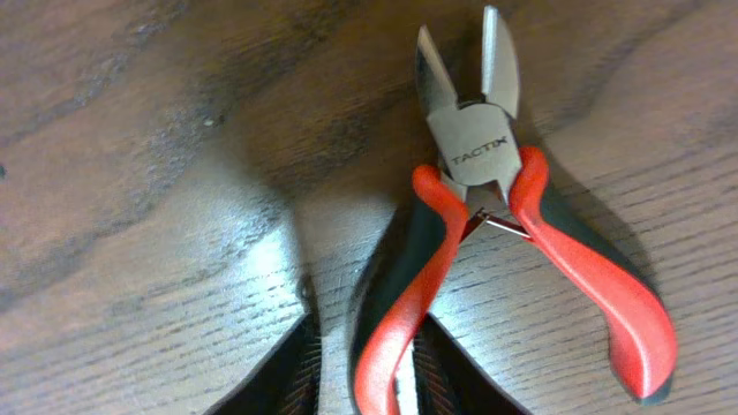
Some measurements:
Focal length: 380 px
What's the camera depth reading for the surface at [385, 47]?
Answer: 6.9 cm
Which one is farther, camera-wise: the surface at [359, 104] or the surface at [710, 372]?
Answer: The surface at [710, 372]
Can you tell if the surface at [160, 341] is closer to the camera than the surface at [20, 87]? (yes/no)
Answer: No
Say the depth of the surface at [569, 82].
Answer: 7.2 cm
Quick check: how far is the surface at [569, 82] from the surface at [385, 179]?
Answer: 4.0 cm
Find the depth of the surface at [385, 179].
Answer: 8.1 cm
